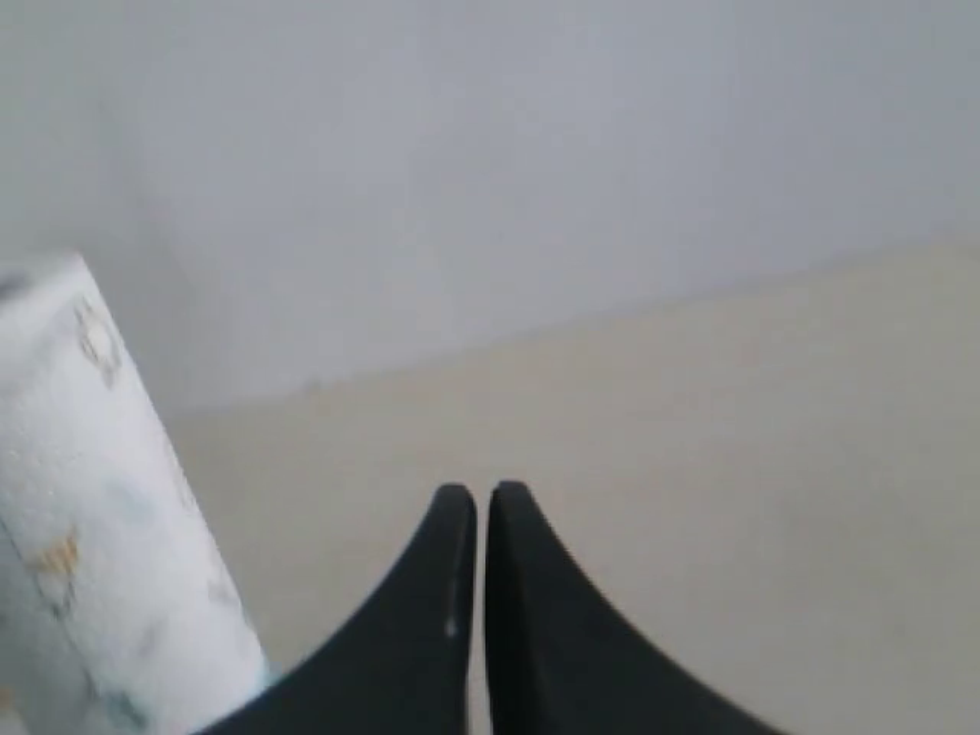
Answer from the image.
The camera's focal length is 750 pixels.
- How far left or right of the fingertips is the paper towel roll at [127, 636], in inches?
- Left by 4.7 inches
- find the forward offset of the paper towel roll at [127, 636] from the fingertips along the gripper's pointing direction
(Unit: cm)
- 10.4 centimeters
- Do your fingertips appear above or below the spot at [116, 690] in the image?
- Above
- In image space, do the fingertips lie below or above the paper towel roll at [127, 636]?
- Above
